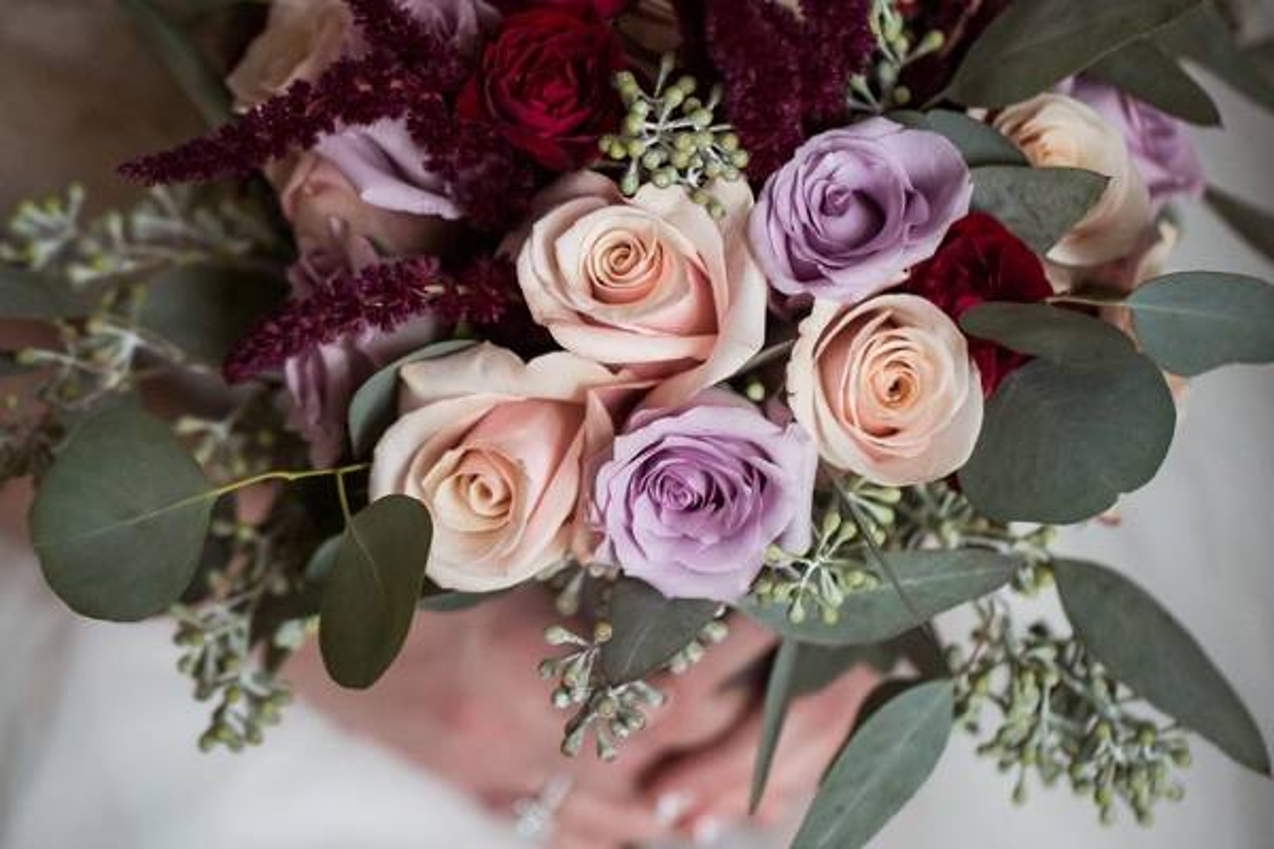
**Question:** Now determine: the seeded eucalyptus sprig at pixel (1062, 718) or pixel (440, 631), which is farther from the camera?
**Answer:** pixel (440, 631)

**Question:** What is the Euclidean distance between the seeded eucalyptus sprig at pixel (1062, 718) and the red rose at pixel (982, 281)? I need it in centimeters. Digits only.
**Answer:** 16.8

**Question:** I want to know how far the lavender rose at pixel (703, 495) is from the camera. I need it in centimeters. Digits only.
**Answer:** 58.7

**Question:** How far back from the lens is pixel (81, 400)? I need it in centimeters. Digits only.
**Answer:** 71.7

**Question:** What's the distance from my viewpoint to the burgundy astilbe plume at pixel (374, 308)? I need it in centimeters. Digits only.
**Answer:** 58.3

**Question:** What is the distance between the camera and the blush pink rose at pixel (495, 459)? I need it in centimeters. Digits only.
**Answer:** 60.3

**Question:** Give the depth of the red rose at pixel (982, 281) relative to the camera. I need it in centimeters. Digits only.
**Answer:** 59.8

